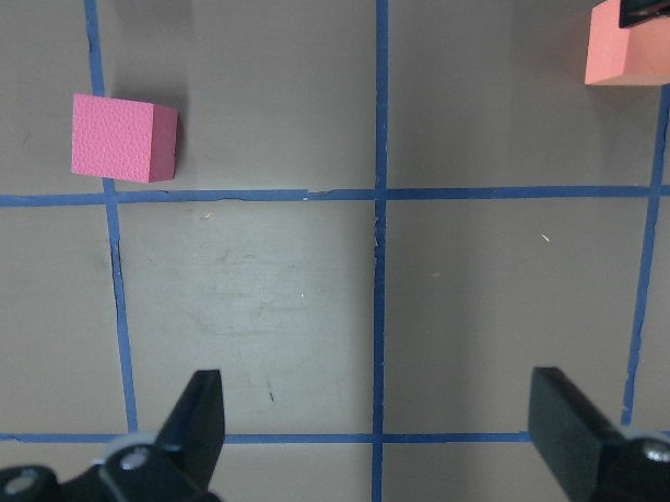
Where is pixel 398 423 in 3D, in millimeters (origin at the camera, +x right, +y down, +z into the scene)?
(62, 168, 496)

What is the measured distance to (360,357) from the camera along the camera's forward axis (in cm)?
48.2

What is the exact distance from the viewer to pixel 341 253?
1.515ft

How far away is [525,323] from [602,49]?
0.239m

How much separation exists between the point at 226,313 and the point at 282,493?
19.7 centimetres

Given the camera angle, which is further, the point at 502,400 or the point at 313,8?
the point at 502,400

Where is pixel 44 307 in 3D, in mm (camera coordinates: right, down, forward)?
(-271, 53, 478)

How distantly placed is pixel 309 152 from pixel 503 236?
0.187 meters

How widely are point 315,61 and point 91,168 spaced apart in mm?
198

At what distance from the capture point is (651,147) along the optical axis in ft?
1.436

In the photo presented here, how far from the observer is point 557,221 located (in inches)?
17.79

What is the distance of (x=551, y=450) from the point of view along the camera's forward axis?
0.129m

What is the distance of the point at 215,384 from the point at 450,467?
438 mm

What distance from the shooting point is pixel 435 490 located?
20.12 inches

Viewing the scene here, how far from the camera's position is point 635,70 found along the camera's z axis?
0.369 metres

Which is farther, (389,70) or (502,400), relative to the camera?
(502,400)

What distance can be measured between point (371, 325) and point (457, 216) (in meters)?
0.127

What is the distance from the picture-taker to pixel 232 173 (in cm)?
44.8

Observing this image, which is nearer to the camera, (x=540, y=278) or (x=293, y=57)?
(x=293, y=57)

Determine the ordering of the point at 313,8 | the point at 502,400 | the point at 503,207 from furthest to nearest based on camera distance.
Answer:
the point at 502,400 → the point at 503,207 → the point at 313,8

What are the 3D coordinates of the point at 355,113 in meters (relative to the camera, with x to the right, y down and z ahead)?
(0.018, -0.117, 0.436)

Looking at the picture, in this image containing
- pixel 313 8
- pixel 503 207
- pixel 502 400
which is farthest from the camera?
pixel 502 400

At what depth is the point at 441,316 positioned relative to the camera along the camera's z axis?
1.550ft
